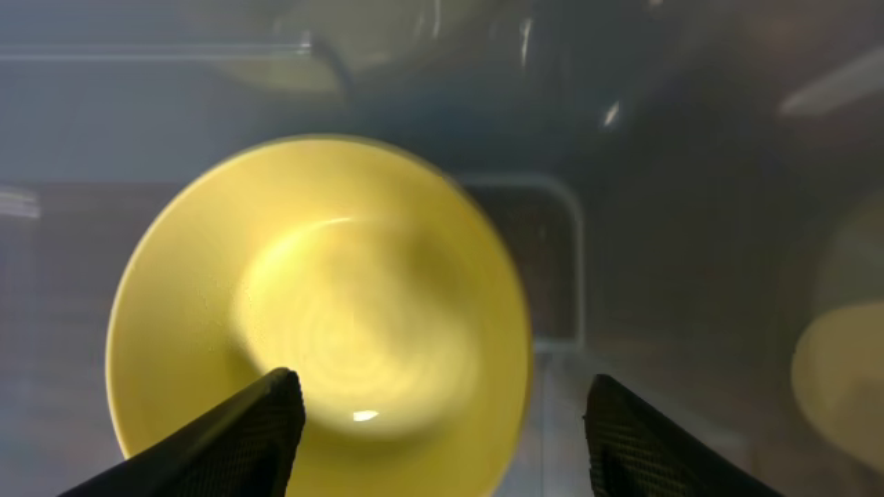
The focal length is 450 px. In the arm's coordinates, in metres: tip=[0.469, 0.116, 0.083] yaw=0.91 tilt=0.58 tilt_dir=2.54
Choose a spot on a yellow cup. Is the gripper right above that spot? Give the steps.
Yellow cup: at (321, 264)
Spot straight below the gripper: (447, 365)
Offset right in the image ~ -0.045 m
Offset up in the image ~ 0.038 m
Image right, in the arm's axes = (cos(yaw), sin(yaw)) = (cos(0.91), sin(0.91)) = (0.614, 0.790)
Image up, in the arm's axes = (-sin(yaw), cos(yaw)) = (-0.790, 0.614)
Move = offset right * image right + offset up * image up = -0.045 * (0.614, 0.790) + 0.038 * (-0.790, 0.614) = (-0.058, -0.012) m
New position = tip + move = (0.469, 0.116) + (-0.058, -0.012) = (0.411, 0.104) m
Distance to move = sqrt((-0.058)**2 + (-0.012)**2) = 0.059 m
Lined up (within 0.02 m)? 0.059 >= 0.02, so no
